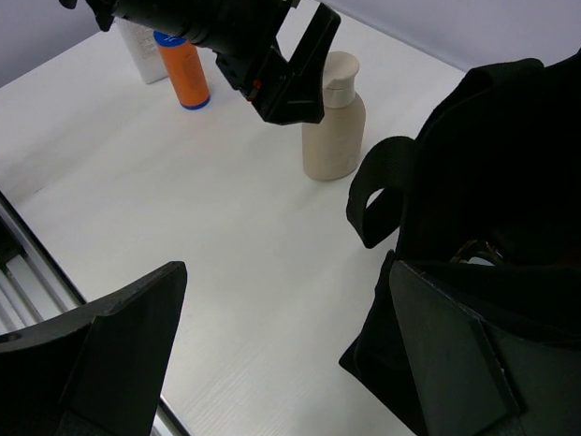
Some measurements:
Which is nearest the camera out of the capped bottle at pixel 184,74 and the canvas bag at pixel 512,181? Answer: Closer: the canvas bag
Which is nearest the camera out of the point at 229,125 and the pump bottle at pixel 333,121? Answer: Closer: the pump bottle at pixel 333,121
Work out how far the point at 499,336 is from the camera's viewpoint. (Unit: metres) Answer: Somewhere near 0.073 m.
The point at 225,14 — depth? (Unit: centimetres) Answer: 27.6 cm from the camera.
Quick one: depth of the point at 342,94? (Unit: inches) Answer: Maybe 16.6 in.
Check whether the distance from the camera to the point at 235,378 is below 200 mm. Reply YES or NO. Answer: NO
